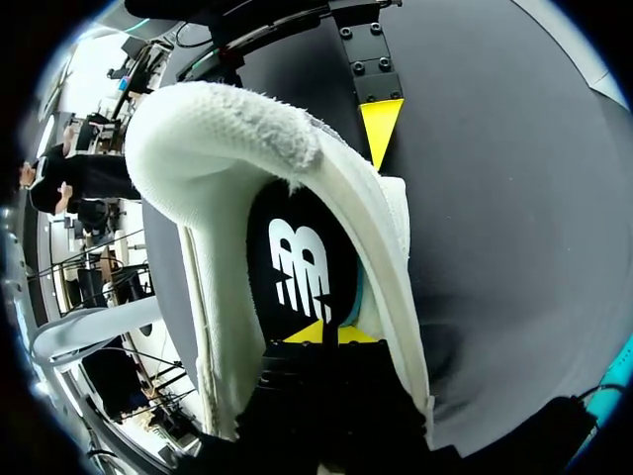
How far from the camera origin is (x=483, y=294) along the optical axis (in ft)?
0.34

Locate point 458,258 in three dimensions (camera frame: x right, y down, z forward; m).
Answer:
(0.076, 0.009, 0.108)

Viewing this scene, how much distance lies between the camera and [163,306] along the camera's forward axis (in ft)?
0.73

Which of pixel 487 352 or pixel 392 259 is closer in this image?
pixel 392 259

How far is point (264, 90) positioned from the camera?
0.14 m

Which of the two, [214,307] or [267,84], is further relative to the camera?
[267,84]

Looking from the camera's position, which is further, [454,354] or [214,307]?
[454,354]

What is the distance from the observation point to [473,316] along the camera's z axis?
10.6cm

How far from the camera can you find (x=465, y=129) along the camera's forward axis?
0.10 metres

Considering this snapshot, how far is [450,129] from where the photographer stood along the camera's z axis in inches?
4.01

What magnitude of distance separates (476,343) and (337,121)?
18.2 centimetres

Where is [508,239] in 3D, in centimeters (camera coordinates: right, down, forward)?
(11.2, -0.2, 9.6)

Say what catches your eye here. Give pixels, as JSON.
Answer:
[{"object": "white logo", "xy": [298, 261]}]

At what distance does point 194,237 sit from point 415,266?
115 millimetres

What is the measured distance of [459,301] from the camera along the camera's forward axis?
4.31 inches

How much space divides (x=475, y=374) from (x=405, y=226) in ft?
0.42

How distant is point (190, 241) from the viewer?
0.06 meters

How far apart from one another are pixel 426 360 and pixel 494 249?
8.7 cm
